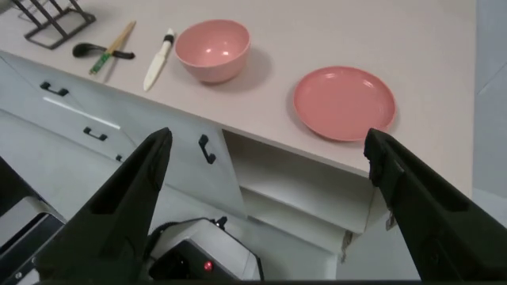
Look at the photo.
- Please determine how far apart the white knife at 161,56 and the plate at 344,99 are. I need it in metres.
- approximately 0.398 m
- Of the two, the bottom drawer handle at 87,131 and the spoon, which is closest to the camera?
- the spoon
